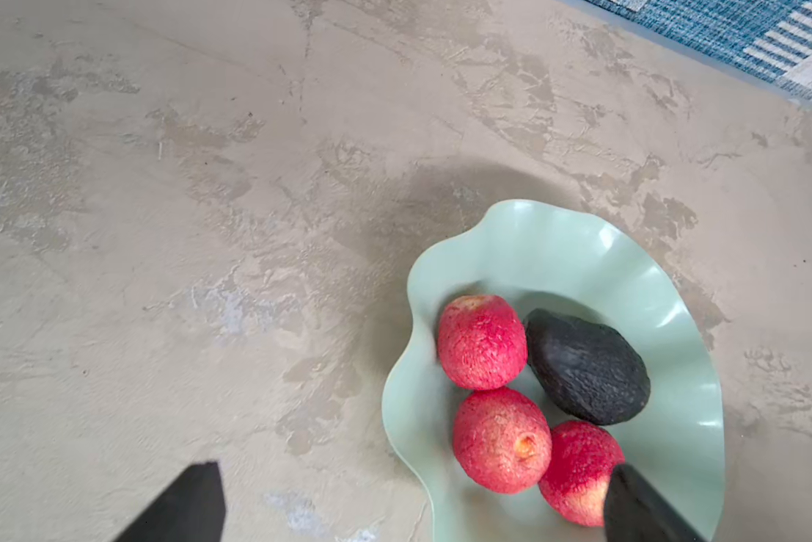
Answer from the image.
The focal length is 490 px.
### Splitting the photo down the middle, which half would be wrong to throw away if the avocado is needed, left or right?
right

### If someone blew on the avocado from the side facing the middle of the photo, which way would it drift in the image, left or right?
right

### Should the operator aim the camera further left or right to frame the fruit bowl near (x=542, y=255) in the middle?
right

